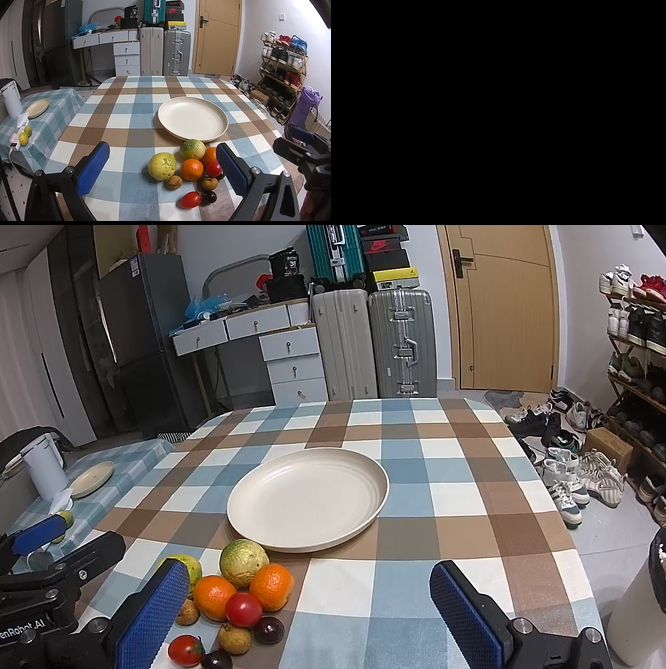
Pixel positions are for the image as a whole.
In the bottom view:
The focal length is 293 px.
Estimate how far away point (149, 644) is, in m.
0.072
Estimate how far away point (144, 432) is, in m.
2.335
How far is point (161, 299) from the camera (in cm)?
169.9
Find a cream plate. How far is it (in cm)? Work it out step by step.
Location: (308, 497)
Edges: (230, 523), (388, 478)
Size in pixels = sqrt((388 - 230)^2 + (523 - 478)^2) = 164 px
Real size: about 20.7 cm
Depth = focal length * real size / size in pixels = 293 * 20.7 / 164 = 37.0 cm
